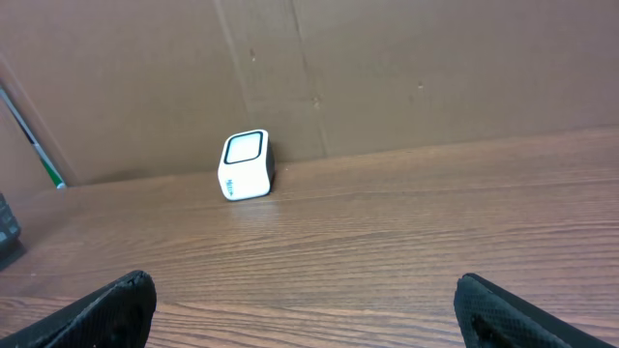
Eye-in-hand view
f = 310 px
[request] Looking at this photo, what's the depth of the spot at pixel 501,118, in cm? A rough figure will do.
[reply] About 55 cm.
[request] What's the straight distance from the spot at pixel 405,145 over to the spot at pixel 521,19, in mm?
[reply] About 263 mm.
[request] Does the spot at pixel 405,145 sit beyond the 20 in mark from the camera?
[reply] Yes.
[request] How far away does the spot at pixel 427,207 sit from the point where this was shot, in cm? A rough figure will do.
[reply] About 43 cm.
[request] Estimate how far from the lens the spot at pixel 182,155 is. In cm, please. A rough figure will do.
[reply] About 76 cm.
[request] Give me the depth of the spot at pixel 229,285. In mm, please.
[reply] About 377 mm.
